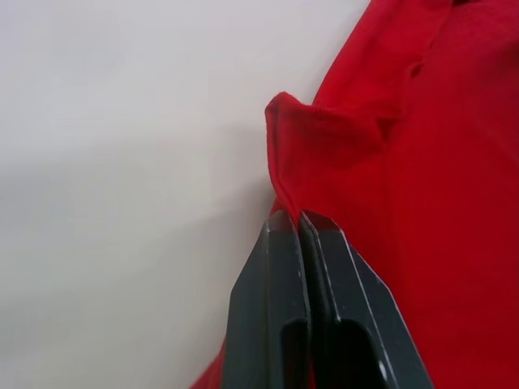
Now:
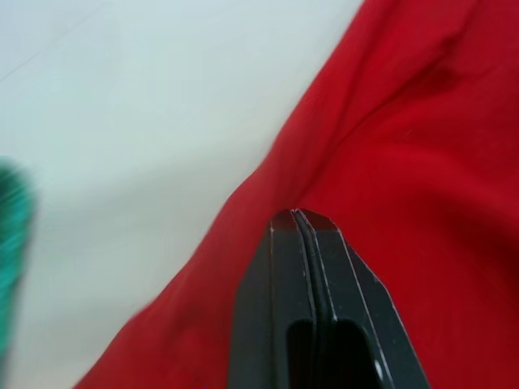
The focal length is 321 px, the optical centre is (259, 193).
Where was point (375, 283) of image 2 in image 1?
on the gripper
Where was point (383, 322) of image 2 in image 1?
on the gripper
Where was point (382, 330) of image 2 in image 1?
on the gripper
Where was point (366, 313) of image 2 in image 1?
on the gripper
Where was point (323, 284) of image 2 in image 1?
on the gripper
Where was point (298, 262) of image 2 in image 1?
on the gripper
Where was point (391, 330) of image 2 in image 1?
on the gripper
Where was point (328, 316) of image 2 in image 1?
on the gripper
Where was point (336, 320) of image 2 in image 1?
on the gripper
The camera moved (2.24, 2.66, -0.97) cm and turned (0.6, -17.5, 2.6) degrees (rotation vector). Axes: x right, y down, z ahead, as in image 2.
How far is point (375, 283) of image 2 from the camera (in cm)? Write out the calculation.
Match in image 1: it moves with the camera, so can't triangulate
Depth: about 6.5 cm
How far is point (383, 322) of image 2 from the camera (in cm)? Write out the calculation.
Match in image 1: it moves with the camera, so can't triangulate
Depth: about 5.7 cm
